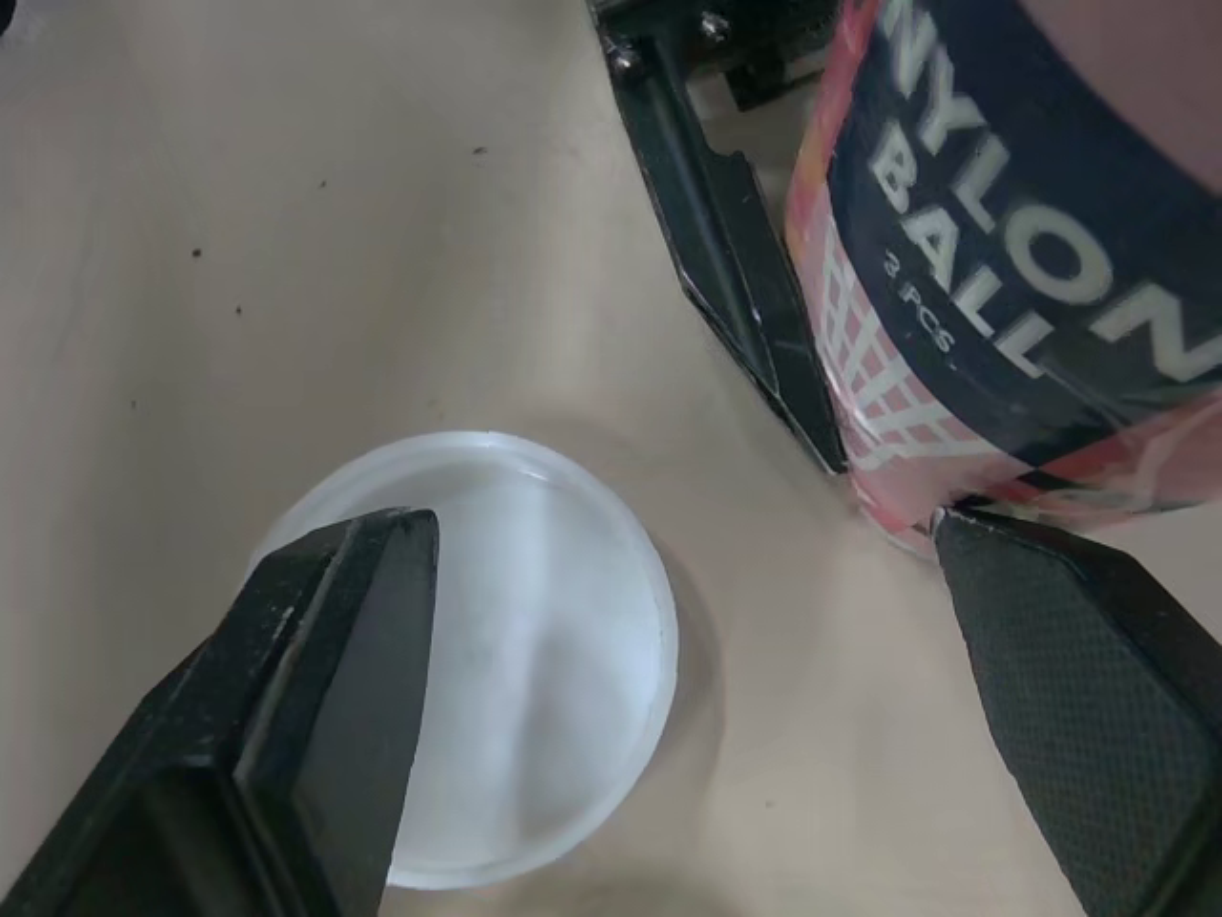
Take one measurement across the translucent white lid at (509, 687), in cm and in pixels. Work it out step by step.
True span ≈ 6.3 cm
Edges: (400, 442), (578, 841)
Span in pixels = sqrt((578 - 400)^2 + (841 - 442)^2) = 437 px
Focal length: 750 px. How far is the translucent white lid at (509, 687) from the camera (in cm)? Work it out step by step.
Depth = focal length * true span / span in pixels = 750 * 6.3 / 437 = 10.8 cm
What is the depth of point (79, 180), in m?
0.149
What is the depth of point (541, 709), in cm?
11.4
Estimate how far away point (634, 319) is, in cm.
13.7
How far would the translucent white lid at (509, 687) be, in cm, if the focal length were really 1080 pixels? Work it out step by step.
Depth = focal length * true span / span in pixels = 1080 * 6.3 / 437 = 15.6 cm
